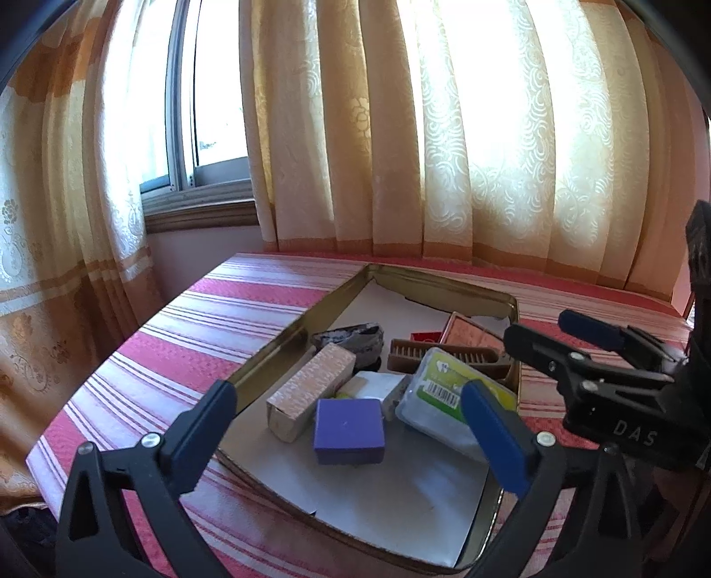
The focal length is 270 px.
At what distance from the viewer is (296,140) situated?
400 millimetres

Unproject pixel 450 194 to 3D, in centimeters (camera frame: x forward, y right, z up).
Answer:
(39.7, 16.9, 18.0)

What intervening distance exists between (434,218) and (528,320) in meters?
0.229

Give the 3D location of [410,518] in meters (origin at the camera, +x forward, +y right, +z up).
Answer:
(0.129, 0.040, -0.136)

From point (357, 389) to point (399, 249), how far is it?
1.140ft

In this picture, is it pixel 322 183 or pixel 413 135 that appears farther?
pixel 322 183

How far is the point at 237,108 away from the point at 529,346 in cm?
81.3

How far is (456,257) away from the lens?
0.466 m

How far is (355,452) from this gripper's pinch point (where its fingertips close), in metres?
0.047

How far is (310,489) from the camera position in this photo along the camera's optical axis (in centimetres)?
15.1

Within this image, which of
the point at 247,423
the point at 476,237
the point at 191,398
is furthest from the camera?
the point at 476,237

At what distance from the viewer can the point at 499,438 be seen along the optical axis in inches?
2.90

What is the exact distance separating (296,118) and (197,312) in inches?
13.85

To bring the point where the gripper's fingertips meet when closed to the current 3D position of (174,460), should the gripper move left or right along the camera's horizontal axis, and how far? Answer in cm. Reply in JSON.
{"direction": "left", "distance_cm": 5.1}

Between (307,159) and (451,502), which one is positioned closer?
(451,502)

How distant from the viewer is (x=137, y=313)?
0.633 m

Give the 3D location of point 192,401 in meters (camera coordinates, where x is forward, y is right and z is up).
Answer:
(0.220, -0.150, -0.094)

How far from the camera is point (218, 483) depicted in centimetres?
15.2

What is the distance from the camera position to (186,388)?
9.20 inches

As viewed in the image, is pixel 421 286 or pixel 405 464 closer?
pixel 405 464

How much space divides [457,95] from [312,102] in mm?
234

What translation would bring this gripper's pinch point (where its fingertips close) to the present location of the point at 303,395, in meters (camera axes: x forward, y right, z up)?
(0.044, -0.029, -0.026)

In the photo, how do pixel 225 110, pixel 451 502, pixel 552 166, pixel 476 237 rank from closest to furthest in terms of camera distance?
pixel 451 502 → pixel 552 166 → pixel 476 237 → pixel 225 110

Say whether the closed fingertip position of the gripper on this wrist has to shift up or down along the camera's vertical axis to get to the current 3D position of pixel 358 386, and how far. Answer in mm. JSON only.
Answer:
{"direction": "down", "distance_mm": 27}

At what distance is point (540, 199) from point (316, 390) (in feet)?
1.511

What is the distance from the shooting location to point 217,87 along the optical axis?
0.527 meters

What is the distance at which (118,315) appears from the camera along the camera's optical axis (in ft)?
2.097
